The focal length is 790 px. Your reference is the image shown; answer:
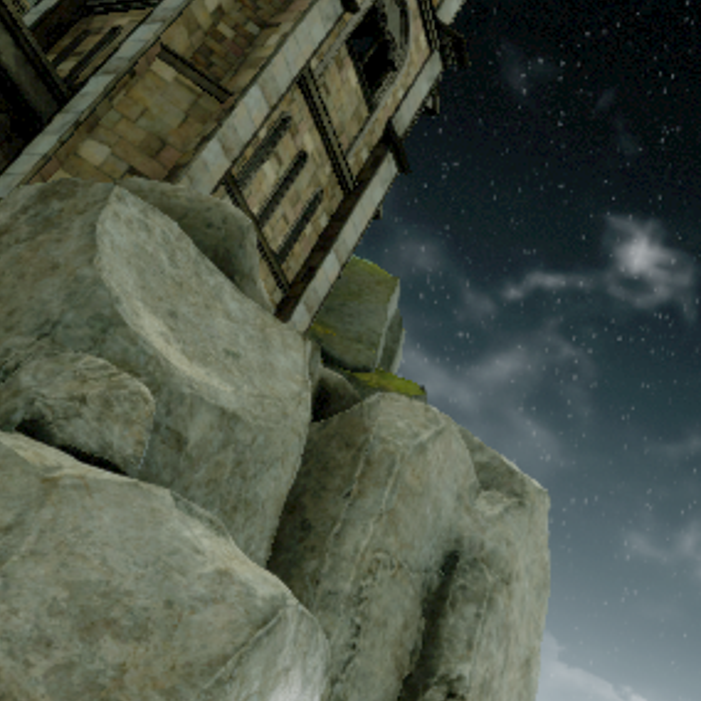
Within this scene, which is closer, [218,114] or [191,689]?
[191,689]

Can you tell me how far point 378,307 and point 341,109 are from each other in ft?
19.1

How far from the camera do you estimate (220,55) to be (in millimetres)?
16970

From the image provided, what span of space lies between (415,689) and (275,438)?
16.5 ft

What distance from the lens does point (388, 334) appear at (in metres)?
24.8

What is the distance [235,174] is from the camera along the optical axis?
16.7 meters

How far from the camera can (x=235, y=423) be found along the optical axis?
9707mm

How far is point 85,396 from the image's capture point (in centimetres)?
767

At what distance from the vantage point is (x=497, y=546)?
1470cm

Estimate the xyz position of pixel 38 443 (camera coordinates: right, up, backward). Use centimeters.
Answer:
(-275, -87, -714)

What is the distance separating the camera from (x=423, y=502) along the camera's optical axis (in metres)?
12.9

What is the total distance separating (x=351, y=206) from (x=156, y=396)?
12.0 metres

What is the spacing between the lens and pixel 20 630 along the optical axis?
5.25 metres

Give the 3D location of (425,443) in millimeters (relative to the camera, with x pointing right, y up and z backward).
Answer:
(1264, -1590, -12922)

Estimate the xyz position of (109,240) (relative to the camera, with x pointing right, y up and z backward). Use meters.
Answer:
(-2.85, 1.23, -9.93)

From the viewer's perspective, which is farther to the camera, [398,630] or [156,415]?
[398,630]

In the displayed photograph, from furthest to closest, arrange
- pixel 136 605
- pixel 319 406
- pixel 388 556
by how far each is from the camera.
pixel 319 406 > pixel 388 556 > pixel 136 605

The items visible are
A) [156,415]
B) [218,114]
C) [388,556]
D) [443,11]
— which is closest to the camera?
[156,415]

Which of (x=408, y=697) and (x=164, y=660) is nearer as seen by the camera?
(x=164, y=660)

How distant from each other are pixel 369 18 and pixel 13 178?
12946 mm

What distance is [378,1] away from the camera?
21069 mm

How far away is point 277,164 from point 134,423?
11055 millimetres

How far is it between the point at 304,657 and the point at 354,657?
195 inches
